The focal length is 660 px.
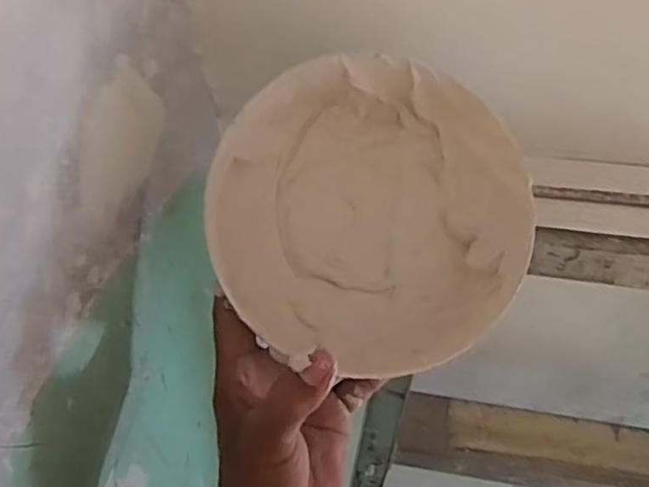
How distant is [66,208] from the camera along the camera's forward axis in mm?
314

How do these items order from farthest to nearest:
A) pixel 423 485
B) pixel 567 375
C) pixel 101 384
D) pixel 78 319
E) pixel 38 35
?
pixel 423 485 > pixel 567 375 > pixel 101 384 > pixel 78 319 > pixel 38 35

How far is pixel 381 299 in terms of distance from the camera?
40.2cm

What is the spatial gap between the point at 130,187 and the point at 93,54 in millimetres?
85

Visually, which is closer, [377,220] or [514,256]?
[514,256]

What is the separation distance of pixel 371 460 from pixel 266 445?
0.397 meters

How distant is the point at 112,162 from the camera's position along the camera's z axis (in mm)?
354

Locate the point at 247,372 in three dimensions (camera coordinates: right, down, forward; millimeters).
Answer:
(-45, 74, 379)

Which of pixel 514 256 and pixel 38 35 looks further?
pixel 514 256

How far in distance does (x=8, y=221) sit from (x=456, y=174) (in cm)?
25.8

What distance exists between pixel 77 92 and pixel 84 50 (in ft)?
0.065

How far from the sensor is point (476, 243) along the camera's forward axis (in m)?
0.401

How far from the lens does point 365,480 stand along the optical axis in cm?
71.7

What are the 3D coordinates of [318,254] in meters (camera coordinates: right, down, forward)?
(-0.003, 0.007, 0.404)

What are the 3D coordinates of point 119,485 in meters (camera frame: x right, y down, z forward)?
(-0.131, 0.155, 0.418)

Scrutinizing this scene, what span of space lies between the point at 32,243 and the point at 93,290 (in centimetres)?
6.6

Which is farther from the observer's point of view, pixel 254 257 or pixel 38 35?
pixel 254 257

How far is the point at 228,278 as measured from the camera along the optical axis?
369 millimetres

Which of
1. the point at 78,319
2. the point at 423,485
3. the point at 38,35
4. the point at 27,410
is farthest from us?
the point at 423,485

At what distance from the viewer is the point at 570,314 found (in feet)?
2.506

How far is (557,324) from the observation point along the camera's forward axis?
0.774 m

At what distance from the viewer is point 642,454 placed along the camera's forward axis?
0.665 metres

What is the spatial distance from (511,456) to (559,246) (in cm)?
31.2
